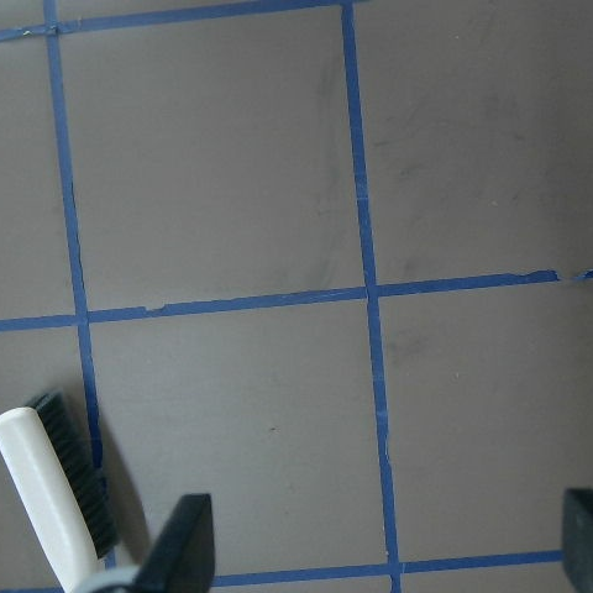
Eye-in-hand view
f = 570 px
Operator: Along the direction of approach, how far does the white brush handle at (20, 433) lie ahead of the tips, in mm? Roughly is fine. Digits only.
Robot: 265
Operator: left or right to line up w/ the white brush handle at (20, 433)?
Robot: left
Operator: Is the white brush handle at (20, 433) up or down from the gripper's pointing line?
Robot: down
